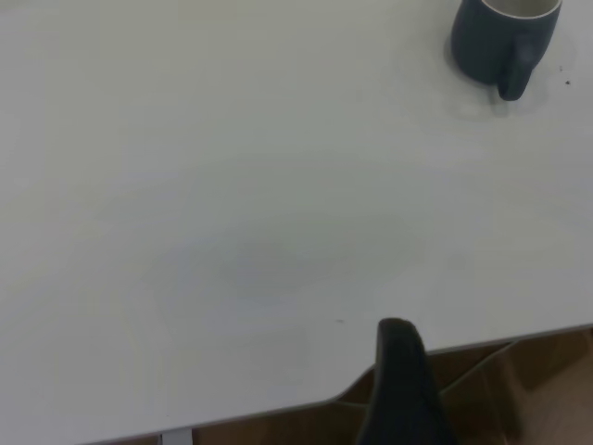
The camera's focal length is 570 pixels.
point (242,423) range from camera (cm): 46
direct distance point (525,36)–point (571,317) (cm): 25
point (498,224) depth from viewpoint (cm): 51
closest between point (576,421) and point (525,36): point (525,36)
point (121,107) depth estimate (cm): 56
measured depth of point (91,44) (cm): 60
point (571,317) camera range (cm): 47
